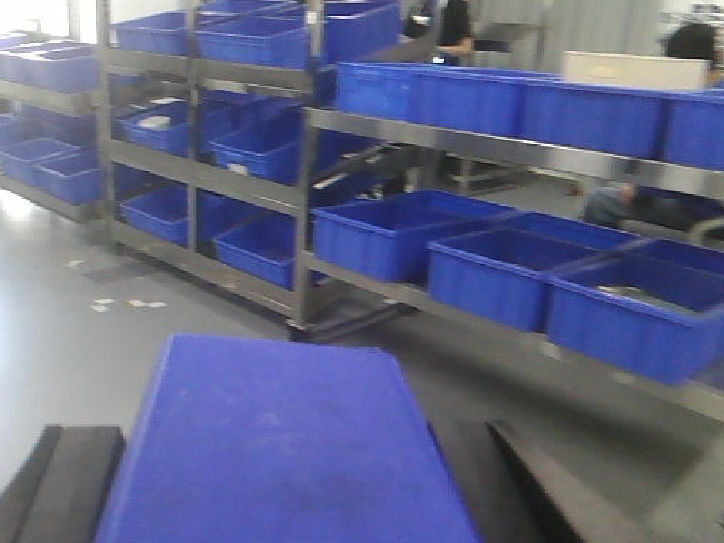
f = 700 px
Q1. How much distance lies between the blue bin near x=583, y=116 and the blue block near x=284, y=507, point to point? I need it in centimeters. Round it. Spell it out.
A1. one hundred eighty-one centimetres

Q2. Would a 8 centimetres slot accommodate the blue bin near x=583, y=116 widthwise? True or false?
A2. false

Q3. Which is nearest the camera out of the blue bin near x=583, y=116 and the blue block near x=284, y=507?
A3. the blue block

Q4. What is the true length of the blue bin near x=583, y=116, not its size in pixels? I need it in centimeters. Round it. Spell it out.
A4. thirty-two centimetres

